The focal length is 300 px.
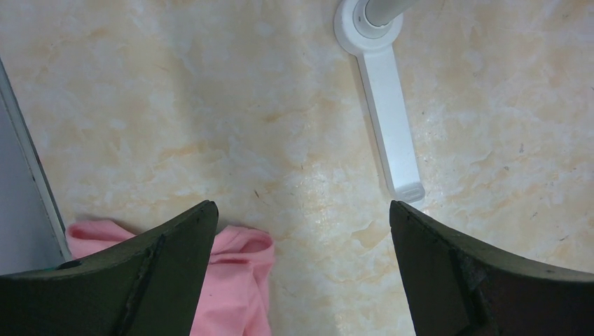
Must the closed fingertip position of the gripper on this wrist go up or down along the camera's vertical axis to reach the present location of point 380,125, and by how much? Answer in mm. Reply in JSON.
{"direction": "up", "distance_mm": 60}

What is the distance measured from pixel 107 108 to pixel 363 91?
256mm

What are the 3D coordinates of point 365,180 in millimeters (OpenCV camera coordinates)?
(69, 13, 326)

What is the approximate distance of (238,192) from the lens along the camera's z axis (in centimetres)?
32.4

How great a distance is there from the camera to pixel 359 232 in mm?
339

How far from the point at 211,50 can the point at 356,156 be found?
0.180 m

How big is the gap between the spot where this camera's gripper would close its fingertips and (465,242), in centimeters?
7.7

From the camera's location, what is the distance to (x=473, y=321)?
0.247 feet

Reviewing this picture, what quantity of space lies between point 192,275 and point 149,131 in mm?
235

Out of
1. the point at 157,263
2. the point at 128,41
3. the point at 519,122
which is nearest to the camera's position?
the point at 157,263

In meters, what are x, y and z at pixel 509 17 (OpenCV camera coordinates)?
(0.205, -0.149, 0.295)

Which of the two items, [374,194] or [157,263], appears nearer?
[157,263]

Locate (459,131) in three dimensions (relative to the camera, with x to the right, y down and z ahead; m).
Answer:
(0.166, -0.039, 0.318)

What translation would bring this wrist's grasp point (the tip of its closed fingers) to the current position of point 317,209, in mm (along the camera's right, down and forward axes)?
(17, 26, 182)

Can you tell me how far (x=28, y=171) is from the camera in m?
0.316

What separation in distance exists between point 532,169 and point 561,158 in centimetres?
3.3

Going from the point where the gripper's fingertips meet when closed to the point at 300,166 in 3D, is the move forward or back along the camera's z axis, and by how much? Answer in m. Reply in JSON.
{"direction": "forward", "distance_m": 0.171}

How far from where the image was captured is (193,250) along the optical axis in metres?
0.116

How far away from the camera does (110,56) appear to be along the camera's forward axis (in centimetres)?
28.8

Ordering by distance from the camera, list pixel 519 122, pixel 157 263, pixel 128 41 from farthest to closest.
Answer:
1. pixel 519 122
2. pixel 128 41
3. pixel 157 263

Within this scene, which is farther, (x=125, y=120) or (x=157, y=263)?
(x=125, y=120)

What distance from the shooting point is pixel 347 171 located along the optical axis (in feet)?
1.060

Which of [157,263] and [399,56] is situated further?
[399,56]

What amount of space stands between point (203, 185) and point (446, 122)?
264 mm

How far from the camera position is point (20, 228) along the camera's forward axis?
318mm

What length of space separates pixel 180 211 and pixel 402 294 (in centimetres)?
27.4

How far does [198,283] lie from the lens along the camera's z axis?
4.80 inches
